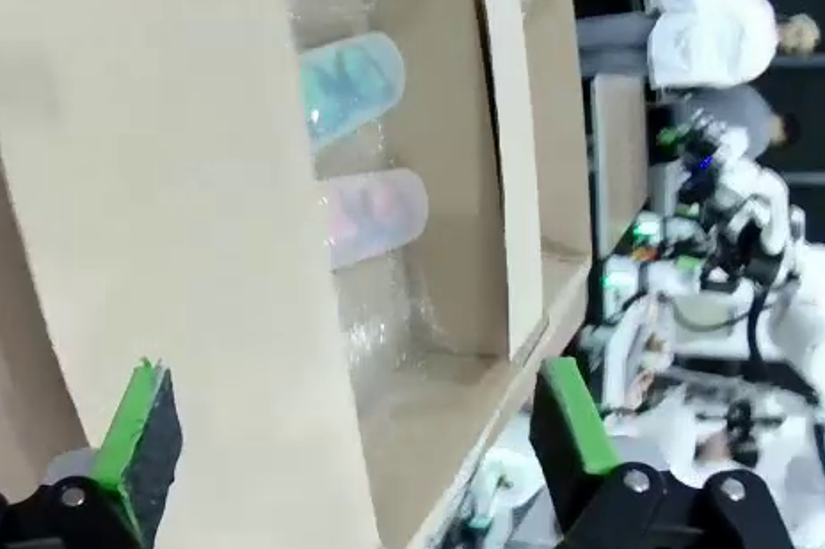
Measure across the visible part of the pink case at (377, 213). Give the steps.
Physical span ≈ 6.5 cm
Opposite edges: (371, 171), (383, 255)
Span in pixels = √((383 - 371)² + (255 - 171)²) = 85 px
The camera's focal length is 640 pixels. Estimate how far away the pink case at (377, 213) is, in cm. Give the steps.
Depth = focal length · physical span / span in pixels = 640 · 6.5 / 85 = 48.9 cm
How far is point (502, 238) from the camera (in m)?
0.513
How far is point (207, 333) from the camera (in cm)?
26.3
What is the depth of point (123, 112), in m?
0.234
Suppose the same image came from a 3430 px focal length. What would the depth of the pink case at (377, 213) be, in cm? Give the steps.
Depth = focal length · physical span / span in pixels = 3430 · 6.5 / 85 = 262.3 cm
